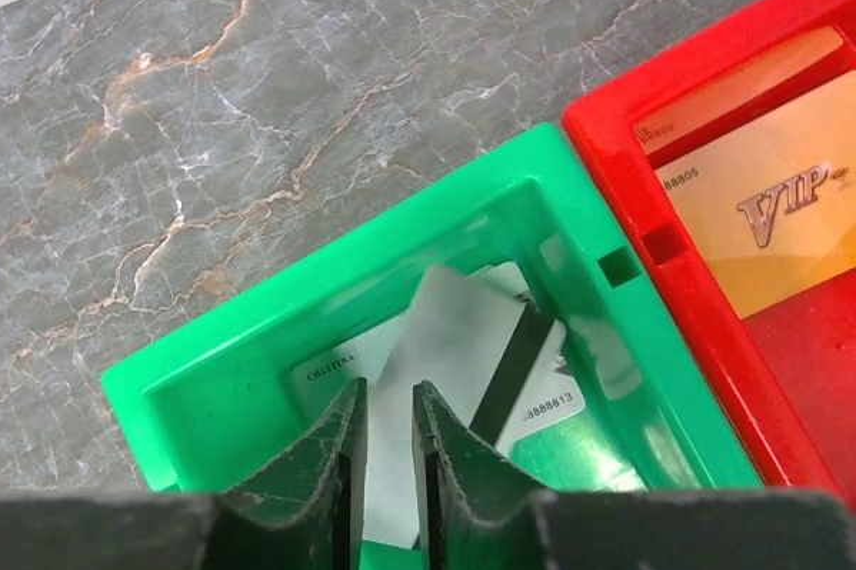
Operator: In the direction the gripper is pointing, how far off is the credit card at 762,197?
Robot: 2.3 in
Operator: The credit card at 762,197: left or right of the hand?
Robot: right
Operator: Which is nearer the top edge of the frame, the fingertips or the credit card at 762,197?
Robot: the credit card at 762,197
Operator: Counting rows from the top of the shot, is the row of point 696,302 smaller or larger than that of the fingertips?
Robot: smaller
